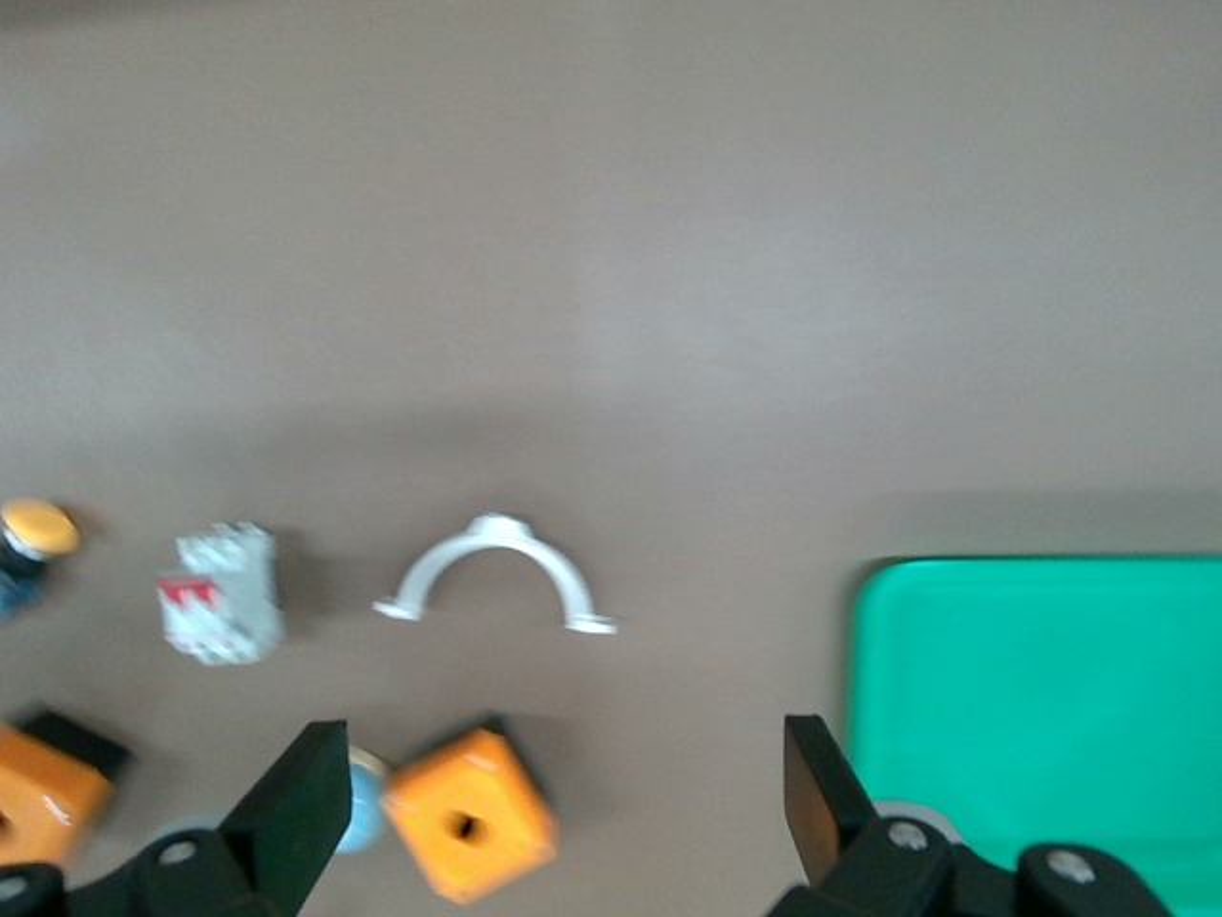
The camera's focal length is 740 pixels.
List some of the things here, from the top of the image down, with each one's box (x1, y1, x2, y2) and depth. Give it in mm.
1. bottle with orange cap: [0, 499, 80, 619]; 483 mm
2. white plastic arch: [372, 514, 617, 634]; 495 mm
3. green plastic tray: [850, 556, 1222, 917]; 525 mm
4. orange block: [382, 728, 558, 904]; 477 mm
5. orange block: [0, 728, 115, 865]; 460 mm

